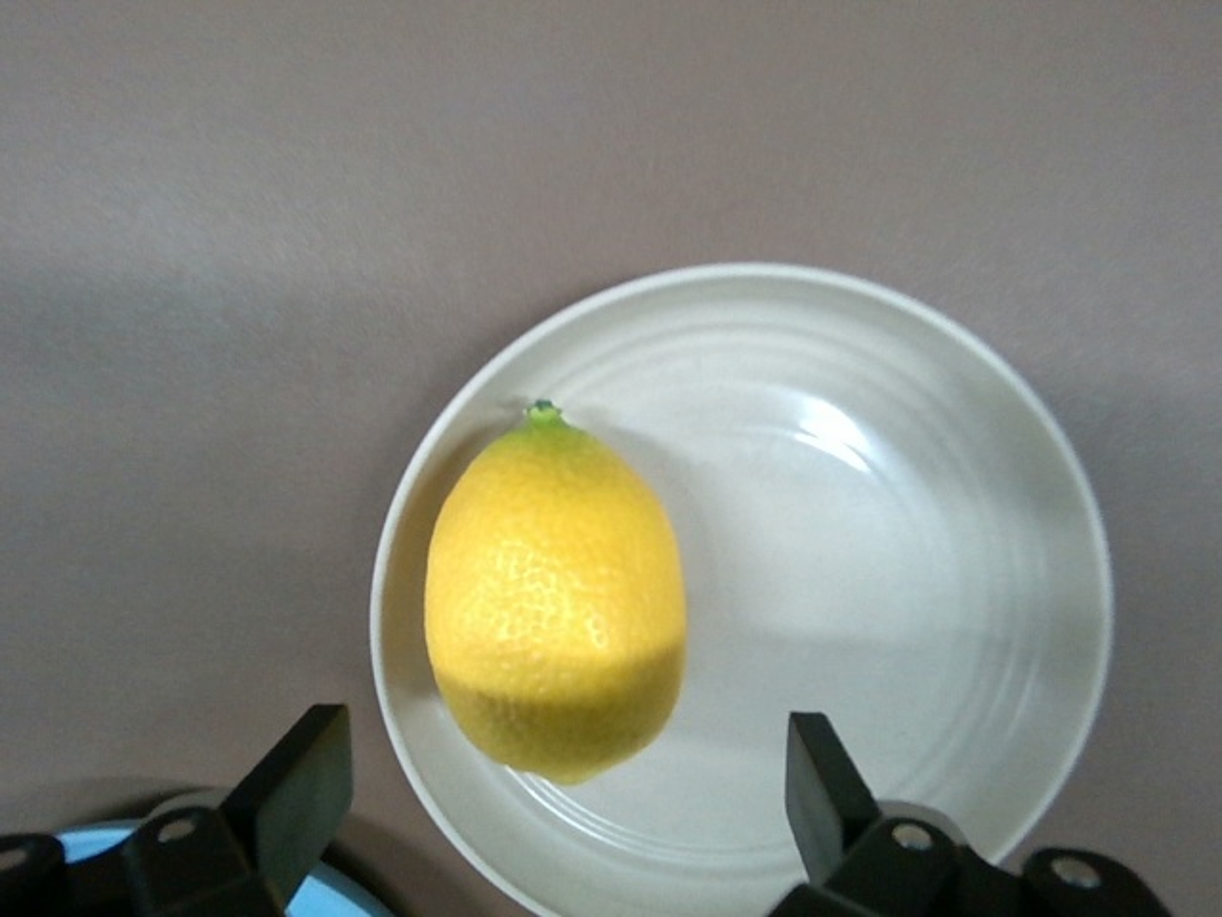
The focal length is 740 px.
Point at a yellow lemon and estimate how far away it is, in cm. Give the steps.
Pixel: (556, 602)
Endpoints: (445, 498), (667, 720)
Size in pixels = sqrt((667 - 445)**2 + (720 - 498)**2) = 314 px
Physical size ~ 7.1 cm
Distance = focal length * physical size / size in pixels = 740 * 7.1 / 314 = 16.7 cm
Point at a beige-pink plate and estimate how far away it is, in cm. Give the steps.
Pixel: (917, 575)
Endpoints: (374, 671), (1096, 507)
Size in pixels = sqrt((1096 - 374)**2 + (671 - 507)**2) = 740 px
Physical size ~ 19.3 cm
Distance = focal length * physical size / size in pixels = 740 * 19.3 / 740 = 19.3 cm
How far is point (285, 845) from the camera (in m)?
0.123
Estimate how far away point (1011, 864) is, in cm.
22.9
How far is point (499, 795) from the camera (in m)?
0.214
